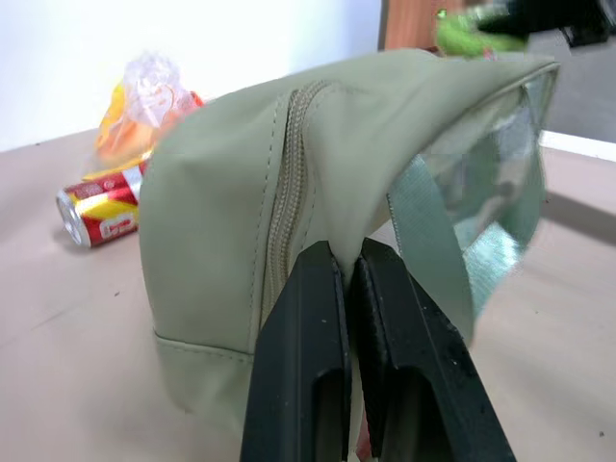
the point at (270, 189) depth from viewpoint	0.110 meters
lens-to-point at (382, 178) distance	0.090 meters
depth order the point at (540, 405) vs the point at (222, 340) - farther	the point at (540, 405)
the point at (195, 359) or the point at (561, 280) farther away	the point at (561, 280)
